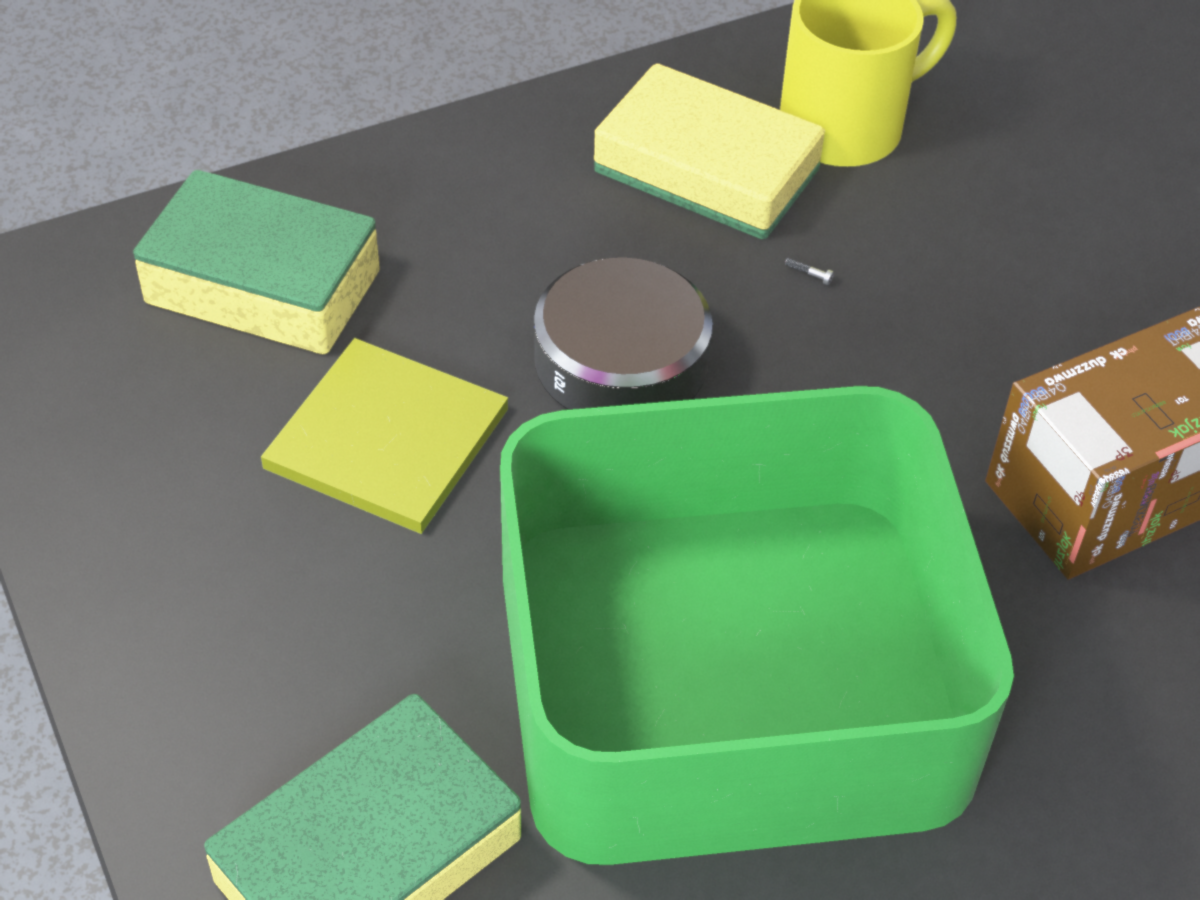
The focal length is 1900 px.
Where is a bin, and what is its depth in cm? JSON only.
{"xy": [745, 624], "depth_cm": 83.1}
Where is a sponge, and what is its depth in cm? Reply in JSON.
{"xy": [709, 150], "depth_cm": 99.1}
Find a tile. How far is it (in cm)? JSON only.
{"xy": [386, 435], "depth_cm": 88.8}
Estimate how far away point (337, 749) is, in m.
0.755
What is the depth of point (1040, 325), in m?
0.956
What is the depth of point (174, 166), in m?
1.996
